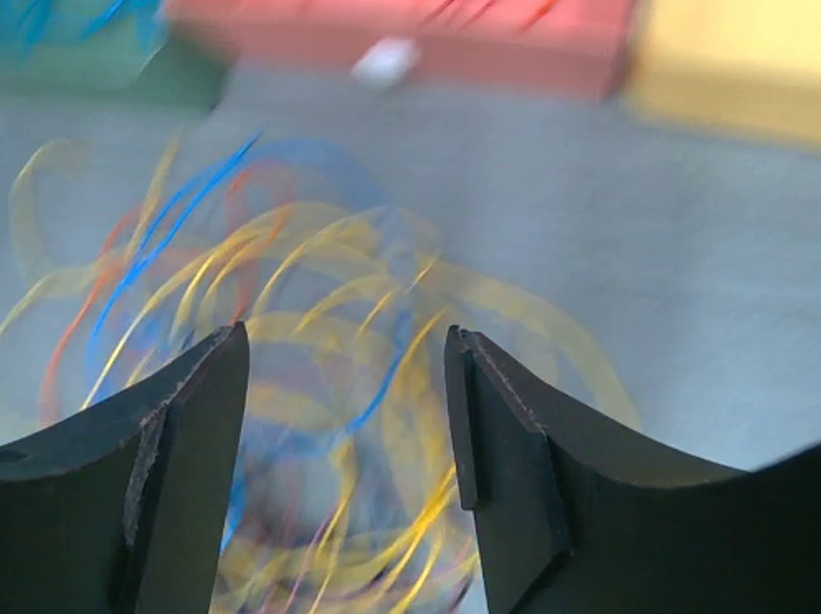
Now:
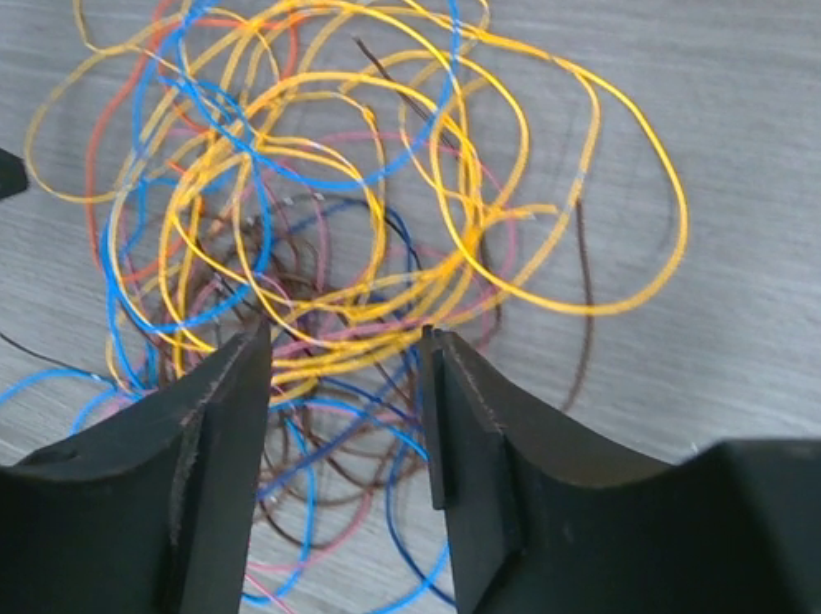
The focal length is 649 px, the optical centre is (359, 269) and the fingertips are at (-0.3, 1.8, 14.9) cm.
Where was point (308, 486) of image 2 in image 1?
out of view
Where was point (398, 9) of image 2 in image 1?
[350, 236]
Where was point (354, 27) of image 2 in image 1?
[307, 256]
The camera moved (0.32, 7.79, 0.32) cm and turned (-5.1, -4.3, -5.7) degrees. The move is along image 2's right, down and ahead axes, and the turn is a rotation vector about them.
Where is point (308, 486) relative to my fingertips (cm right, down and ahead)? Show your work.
Match in image 1: out of view, so can't triangulate
Estimated depth ~ 27.3 cm
Right of the camera = (x - centre x) * depth / focal length = (308 - 359) * 27.3 / 649 = -2.1 cm
Down from the camera = (y - centre y) * depth / focal length = (486 - 269) * 27.3 / 649 = 9.1 cm
From the fingertips = (right, down, depth) - fingertips = (-2.1, 9.1, 27.3) - (-0.3, 1.8, 14.9) = (-1.8, 7.3, 12.4) cm
Between the fingers? no
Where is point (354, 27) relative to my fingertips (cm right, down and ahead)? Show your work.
Match in image 1: (307, 256)
Lens distortion: small
With the camera's turn undone = (307, 256) rotated by (5.1, 4.3, 5.7) degrees = (360, 195)
Parallax in y = 195 - 27 = 168 px
Pixels from centre = 195 - 269 = -74 px
Depth = (focal length * move down - pixels from centre * move ahead) / parallax = (649 * 7.79 - (-74) * 0.32) / 168 = (5055.71 - (-23.68)) / 168 = 5079.39 / 168 = 30.2 cm
Right of the camera = (x - centre x) * depth / focal length = (354 - 359) * 30.2 / 649 = -0.2 cm
Down from the camera = (y - centre y) * depth / focal length = (27 - 269) * 30.2 / 649 = -11.3 cm
From the fingertips = (right, down, depth) - fingertips = (-0.2, -11.3, 30.2) - (-0.3, 1.8, 14.9) = (0.1, -13.1, 15.3) cm
Between the fingers? no
